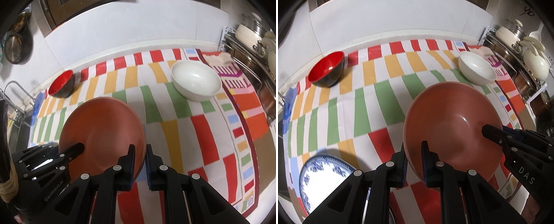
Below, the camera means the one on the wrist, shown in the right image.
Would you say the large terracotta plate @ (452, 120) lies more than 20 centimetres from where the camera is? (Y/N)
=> N
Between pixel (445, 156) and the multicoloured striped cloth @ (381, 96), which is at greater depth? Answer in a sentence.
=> Of pixel (445, 156) and the multicoloured striped cloth @ (381, 96), the one farther from the camera is the multicoloured striped cloth @ (381, 96).
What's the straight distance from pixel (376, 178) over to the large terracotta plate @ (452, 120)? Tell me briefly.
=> Straight-line distance, pixel (376, 178) to the large terracotta plate @ (452, 120): 11.6 centimetres.
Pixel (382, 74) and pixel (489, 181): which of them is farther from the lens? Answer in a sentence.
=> Of pixel (382, 74) and pixel (489, 181), the more distant from the viewpoint is pixel (382, 74).
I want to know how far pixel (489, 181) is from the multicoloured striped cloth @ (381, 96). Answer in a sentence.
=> The real-world distance between pixel (489, 181) and the multicoloured striped cloth @ (381, 96) is approximately 27.9 centimetres.
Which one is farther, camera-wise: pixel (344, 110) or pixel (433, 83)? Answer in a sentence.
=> From the camera's viewpoint, the farther of pixel (344, 110) and pixel (433, 83) is pixel (433, 83).
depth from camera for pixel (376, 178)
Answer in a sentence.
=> Pixel (376, 178) has a depth from the camera of 5.8 centimetres.
